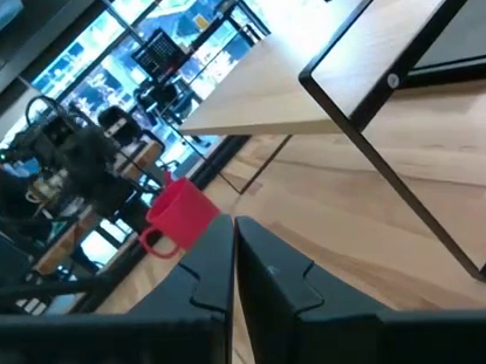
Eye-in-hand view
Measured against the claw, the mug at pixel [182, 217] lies left.
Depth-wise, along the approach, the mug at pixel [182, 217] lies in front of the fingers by 38 centimeters.
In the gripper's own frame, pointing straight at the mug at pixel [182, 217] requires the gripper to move down.
